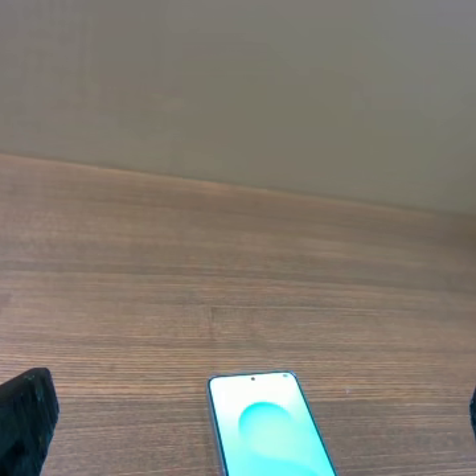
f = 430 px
Moving straight along its axis, the tool tip reaches the level of the phone after 5 inches.
For a straight-on approach to the phone, shift the end effector 0 inches right and 7 inches down.
